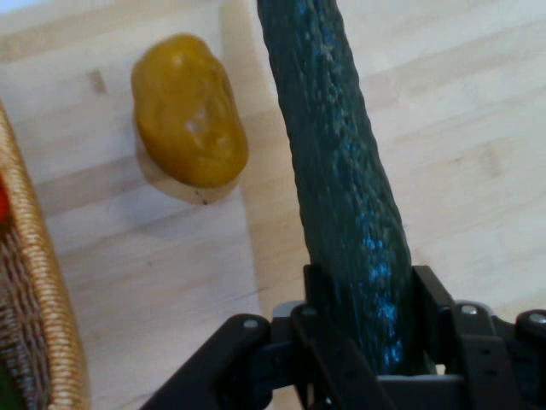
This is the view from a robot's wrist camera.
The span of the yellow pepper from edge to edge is 0.057m.
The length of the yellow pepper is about 0.089m.
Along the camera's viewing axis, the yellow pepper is 0.282m out.
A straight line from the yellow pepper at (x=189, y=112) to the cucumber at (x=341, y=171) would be 0.138m long.
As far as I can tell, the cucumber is 0.169m from the camera.
